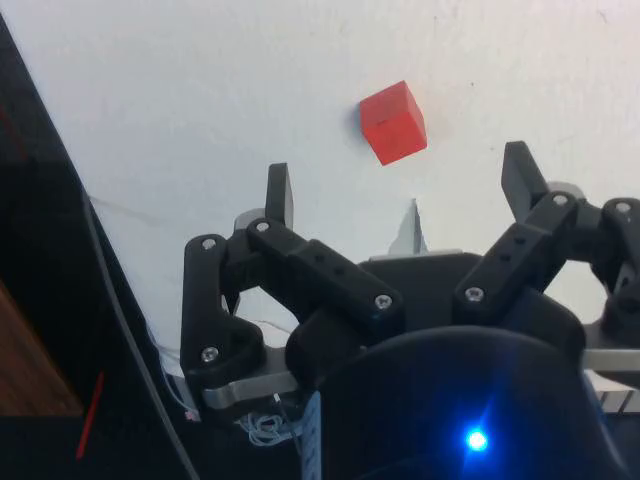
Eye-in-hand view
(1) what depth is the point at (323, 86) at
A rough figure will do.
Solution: 60cm.
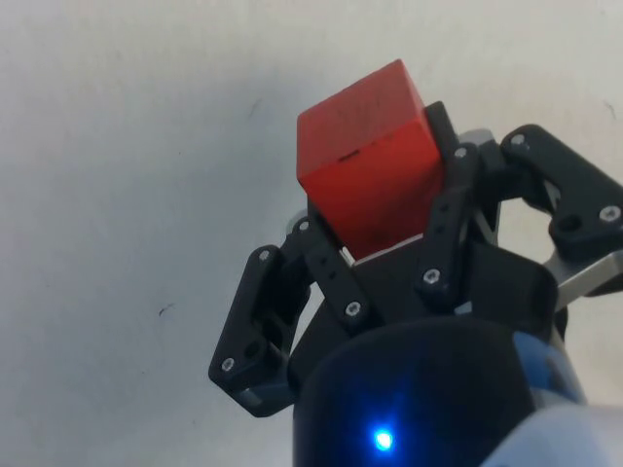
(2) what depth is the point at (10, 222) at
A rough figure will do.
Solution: 40cm.
